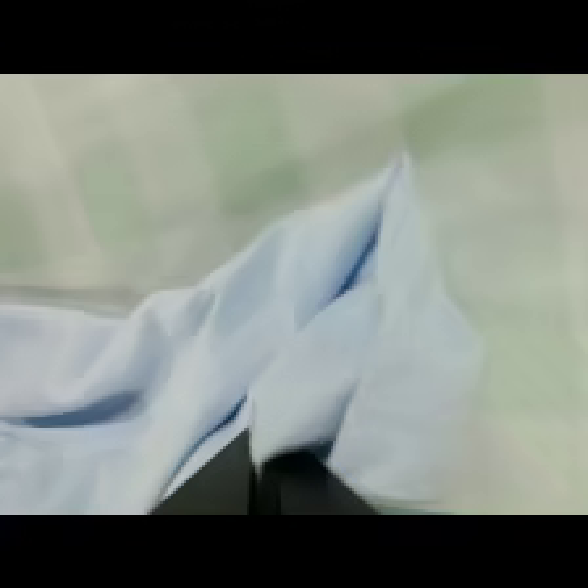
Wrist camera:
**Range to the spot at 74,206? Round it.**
Its depth is about 31 cm.

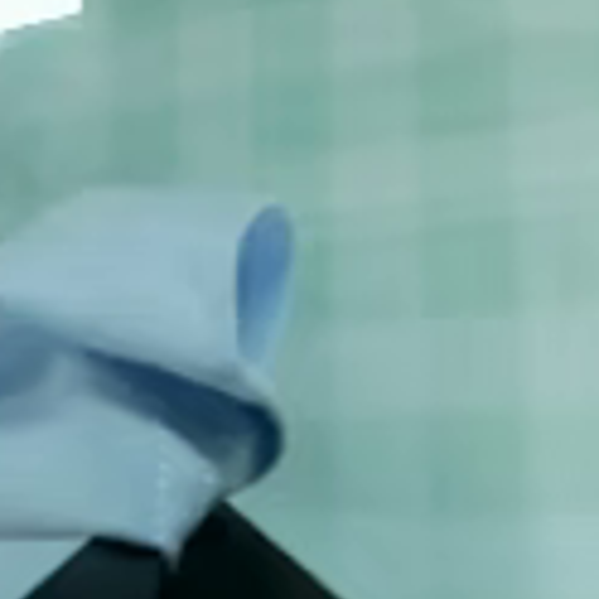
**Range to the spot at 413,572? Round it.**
Its depth is about 45 cm.

